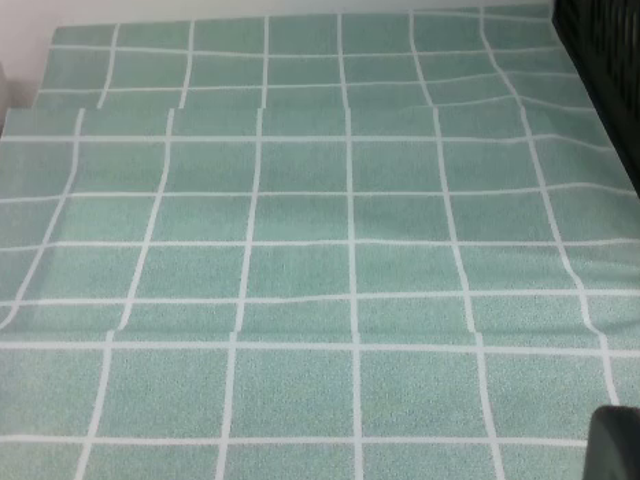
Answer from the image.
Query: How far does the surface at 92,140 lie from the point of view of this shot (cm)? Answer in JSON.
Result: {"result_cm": 47.7}
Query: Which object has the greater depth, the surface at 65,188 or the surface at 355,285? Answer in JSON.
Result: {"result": "surface at 65,188"}
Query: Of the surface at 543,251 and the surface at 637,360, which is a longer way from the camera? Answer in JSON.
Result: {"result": "surface at 543,251"}
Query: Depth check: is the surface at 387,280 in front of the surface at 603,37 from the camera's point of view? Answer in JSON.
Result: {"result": true}
